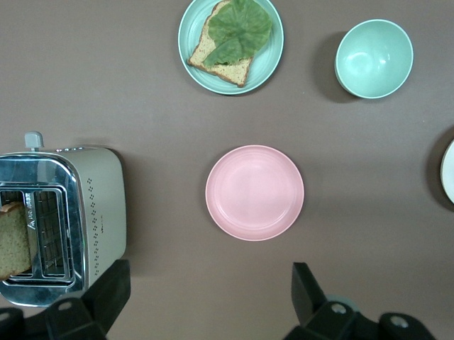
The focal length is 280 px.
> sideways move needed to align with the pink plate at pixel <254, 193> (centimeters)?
Right 6.2 cm
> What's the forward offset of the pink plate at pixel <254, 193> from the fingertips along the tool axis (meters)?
0.413 m
